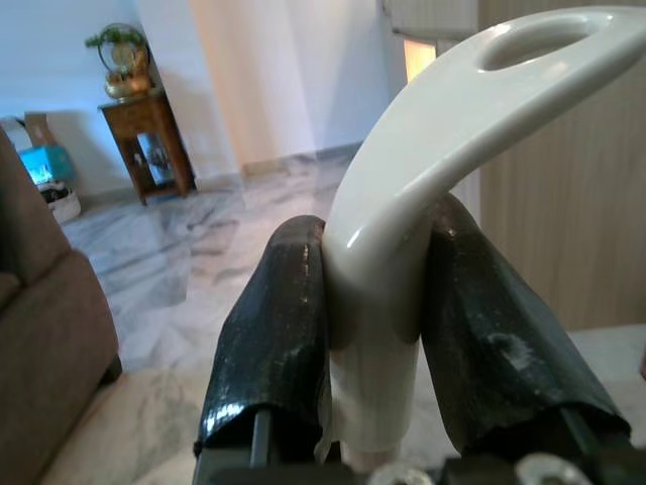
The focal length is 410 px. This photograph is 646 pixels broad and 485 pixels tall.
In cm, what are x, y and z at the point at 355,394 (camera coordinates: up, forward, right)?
(-3.5, 9.2, 0.7)

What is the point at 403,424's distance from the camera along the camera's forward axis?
11.8 centimetres

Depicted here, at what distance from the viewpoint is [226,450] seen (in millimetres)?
82

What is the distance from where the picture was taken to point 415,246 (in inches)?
2.67

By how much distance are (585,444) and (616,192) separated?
3.439 feet

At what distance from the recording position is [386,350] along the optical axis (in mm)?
82

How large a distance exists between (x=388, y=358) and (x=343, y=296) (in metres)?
0.020

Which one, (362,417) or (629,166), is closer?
(362,417)

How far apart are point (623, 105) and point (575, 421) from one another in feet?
3.297

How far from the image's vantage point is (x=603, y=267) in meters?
0.998

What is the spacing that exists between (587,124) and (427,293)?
0.985 metres

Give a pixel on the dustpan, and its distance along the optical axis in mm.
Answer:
[405, 254], 67 mm

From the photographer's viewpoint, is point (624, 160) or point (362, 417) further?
point (624, 160)

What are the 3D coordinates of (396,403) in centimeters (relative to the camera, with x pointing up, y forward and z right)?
(-4.0, 10.0, 1.8)

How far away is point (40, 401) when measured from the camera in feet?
3.075

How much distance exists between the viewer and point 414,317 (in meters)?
0.078

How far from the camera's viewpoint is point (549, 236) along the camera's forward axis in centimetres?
97.1

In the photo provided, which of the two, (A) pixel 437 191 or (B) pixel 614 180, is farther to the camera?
(B) pixel 614 180
